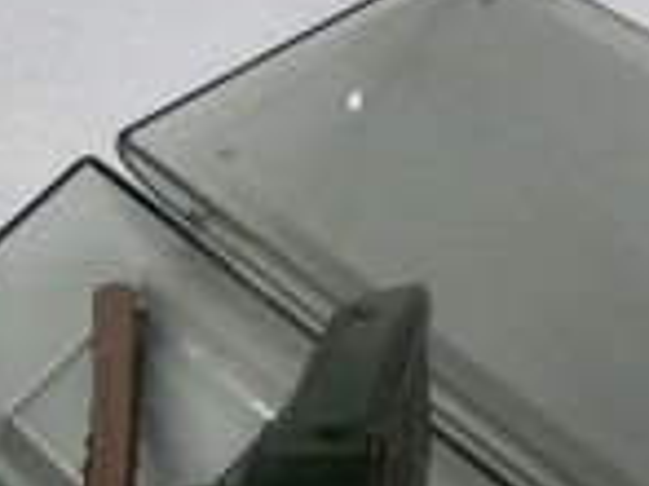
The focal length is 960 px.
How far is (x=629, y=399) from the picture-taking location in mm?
202

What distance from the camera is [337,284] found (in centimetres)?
23.0

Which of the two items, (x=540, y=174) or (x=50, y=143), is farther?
(x=50, y=143)

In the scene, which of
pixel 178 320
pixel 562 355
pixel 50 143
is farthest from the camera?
pixel 50 143

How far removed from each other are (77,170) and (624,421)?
124mm

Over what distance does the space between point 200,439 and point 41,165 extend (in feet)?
0.296

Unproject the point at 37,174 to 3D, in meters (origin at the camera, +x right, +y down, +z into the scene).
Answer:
(-0.071, -0.017, 0.263)

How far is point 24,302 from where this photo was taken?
212 mm

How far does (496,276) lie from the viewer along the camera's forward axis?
223 millimetres

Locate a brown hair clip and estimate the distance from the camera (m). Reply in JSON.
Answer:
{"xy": [103, 448], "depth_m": 0.199}

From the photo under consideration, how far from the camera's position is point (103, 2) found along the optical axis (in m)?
0.288

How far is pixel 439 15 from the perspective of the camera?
0.265 m

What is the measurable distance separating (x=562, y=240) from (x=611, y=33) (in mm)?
65

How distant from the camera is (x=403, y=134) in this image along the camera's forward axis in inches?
9.74

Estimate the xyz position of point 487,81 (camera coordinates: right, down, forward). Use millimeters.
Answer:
(43, -42, 251)

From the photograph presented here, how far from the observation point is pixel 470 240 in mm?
229

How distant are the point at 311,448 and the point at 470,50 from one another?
0.198 meters
